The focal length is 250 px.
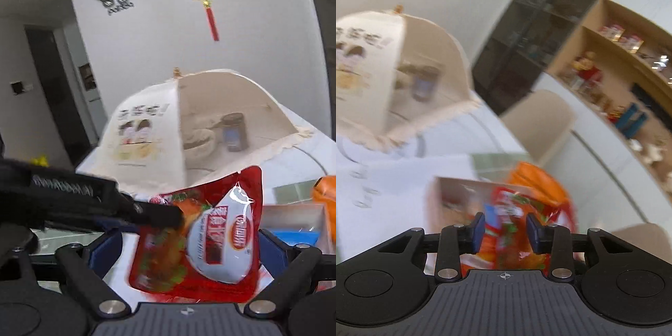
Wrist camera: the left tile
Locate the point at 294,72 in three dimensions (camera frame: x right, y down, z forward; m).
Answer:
(0.973, -0.748, 1.698)

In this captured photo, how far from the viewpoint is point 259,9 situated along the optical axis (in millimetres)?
1525

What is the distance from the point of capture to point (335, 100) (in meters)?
1.61

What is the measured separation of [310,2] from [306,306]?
2155 mm

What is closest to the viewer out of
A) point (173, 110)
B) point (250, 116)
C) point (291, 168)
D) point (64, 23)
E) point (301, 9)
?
point (291, 168)

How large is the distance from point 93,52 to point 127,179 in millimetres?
1517

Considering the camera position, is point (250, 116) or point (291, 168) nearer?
point (291, 168)

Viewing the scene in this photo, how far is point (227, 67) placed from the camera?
5.768 feet

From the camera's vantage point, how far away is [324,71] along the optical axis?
1.64m

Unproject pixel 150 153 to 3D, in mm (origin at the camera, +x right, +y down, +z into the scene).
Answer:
(-45, -39, 659)

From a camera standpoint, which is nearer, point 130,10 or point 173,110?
point 173,110

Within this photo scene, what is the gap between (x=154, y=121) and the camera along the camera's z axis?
2.164 ft

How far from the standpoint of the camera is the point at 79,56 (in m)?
3.52

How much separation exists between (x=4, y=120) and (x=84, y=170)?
192.1 centimetres

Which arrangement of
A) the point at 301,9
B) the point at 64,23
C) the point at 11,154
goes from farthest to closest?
the point at 64,23 > the point at 11,154 > the point at 301,9

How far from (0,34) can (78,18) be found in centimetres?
131.4

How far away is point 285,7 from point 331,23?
38.0 cm

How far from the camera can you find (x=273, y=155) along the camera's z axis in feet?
2.06

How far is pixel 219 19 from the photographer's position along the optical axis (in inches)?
63.17

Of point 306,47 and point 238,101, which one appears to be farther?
point 306,47

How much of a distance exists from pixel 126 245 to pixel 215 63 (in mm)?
1642

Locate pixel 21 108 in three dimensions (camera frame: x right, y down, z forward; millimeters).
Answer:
(-1671, -679, 2491)

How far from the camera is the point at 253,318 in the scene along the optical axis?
51 mm
